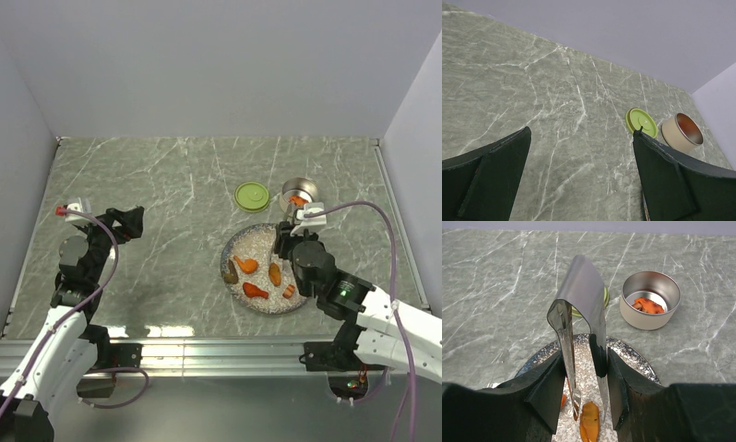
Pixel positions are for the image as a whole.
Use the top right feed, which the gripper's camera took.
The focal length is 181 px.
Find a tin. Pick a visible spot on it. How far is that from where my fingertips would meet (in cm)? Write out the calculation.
Where the fingertips would meet: pixel (581, 133), depth ~ 14.9 cm
Tin: pixel (682, 132), depth ~ 51.2 cm
Forward = object depth - fingertip depth = 51.2 - 14.9 = 36.3 cm
Right of the fingertips ~ 27.4 cm
Down from the fingertips ~ 4.3 cm
Distance = sqrt(forward**2 + right**2 + down**2) = sqrt(36.3**2 + 27.4**2 + 4.3**2) = 45.7 cm
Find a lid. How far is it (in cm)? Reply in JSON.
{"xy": [642, 122], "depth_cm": 53.3}
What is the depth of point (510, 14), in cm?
48.5
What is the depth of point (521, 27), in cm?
51.5
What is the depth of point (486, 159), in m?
0.09
